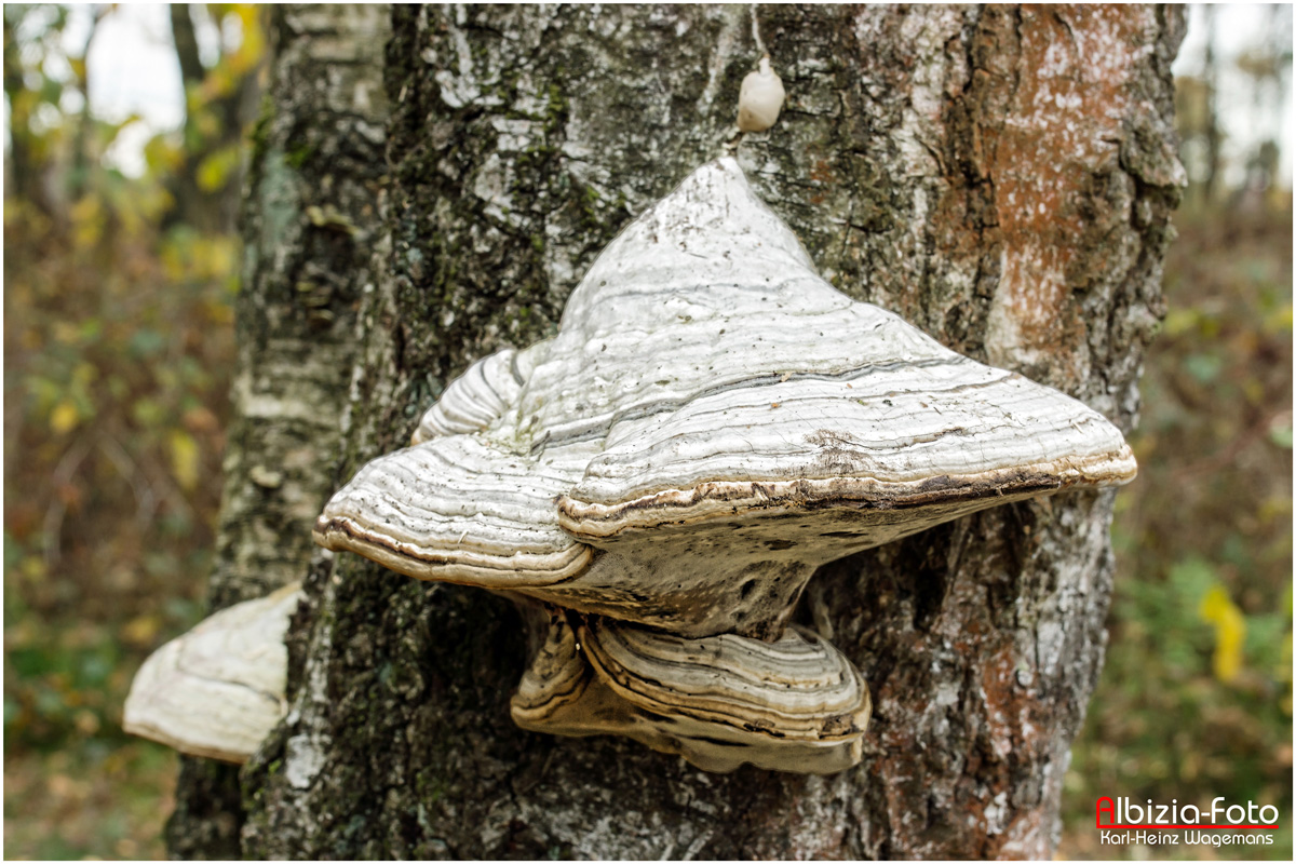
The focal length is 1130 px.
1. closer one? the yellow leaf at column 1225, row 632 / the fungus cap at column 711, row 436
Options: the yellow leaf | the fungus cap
the fungus cap
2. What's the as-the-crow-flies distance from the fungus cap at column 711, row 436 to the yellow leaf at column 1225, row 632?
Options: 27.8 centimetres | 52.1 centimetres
52.1 centimetres
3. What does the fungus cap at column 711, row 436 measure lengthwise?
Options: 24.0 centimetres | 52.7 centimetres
24.0 centimetres
